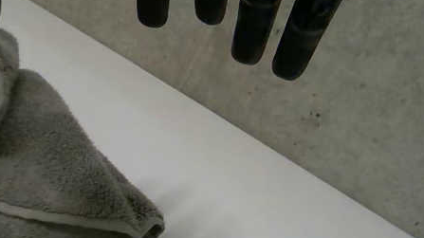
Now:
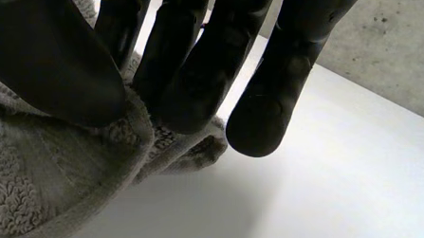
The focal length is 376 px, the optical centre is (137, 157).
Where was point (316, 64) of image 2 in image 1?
[264, 145]
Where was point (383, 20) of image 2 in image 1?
[317, 115]
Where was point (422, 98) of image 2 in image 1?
[348, 181]
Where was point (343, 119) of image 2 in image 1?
[281, 200]
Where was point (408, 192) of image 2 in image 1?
out of view
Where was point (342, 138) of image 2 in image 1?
[278, 218]
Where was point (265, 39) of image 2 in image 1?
[222, 121]
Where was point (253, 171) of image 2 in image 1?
out of view
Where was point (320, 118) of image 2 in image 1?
[261, 198]
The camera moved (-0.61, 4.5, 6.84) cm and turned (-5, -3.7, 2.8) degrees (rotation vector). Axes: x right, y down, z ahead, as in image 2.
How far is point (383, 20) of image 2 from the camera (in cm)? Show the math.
Match in image 1: (317, 115)
Lens distortion: too large to triangulate
Depth by eye ≈ 44.5 cm
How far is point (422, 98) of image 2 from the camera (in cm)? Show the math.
Match in image 1: (348, 181)
Lens distortion: too large to triangulate
Depth by eye ≈ 45.0 cm
